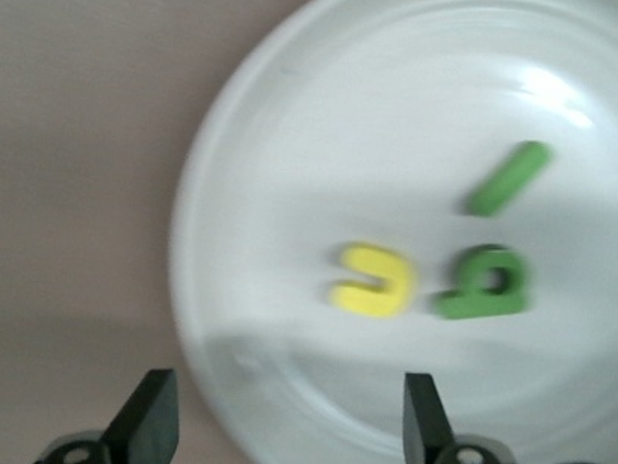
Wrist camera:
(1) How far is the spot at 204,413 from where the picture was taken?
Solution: 223 millimeters
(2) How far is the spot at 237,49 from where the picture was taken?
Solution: 191 millimeters
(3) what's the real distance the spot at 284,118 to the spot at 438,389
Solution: 113 millimeters
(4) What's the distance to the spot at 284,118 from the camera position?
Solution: 189 millimeters
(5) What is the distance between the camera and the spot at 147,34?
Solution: 190 millimeters
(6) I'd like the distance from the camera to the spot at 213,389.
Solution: 199 millimeters
